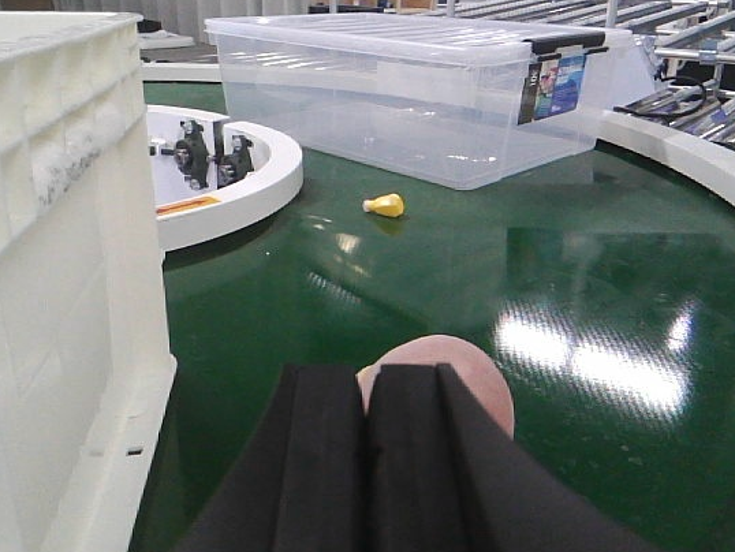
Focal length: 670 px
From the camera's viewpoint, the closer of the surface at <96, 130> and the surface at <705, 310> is the surface at <96, 130>.
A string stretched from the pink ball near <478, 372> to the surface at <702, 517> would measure thirteen centimetres.
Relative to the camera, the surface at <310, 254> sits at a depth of sixty-five centimetres.
